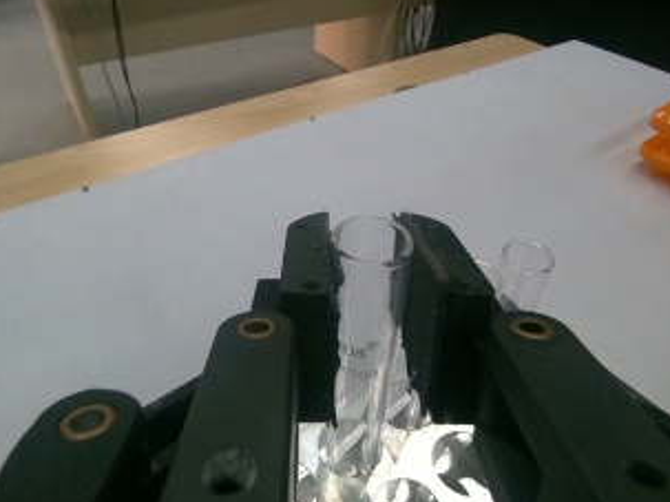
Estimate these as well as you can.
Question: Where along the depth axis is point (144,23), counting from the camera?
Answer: ~134.8 cm

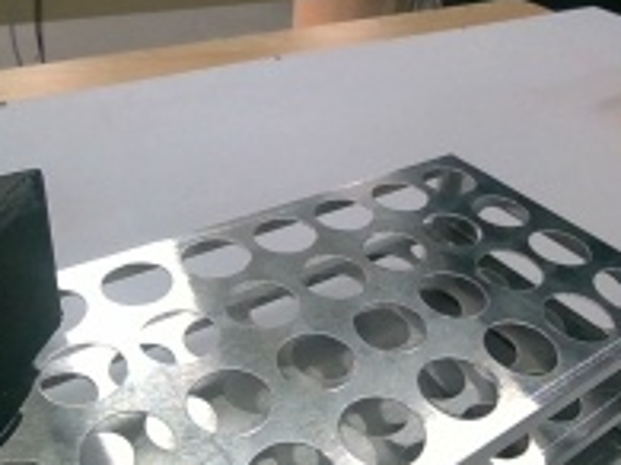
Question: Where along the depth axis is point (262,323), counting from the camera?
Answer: ~17.5 cm

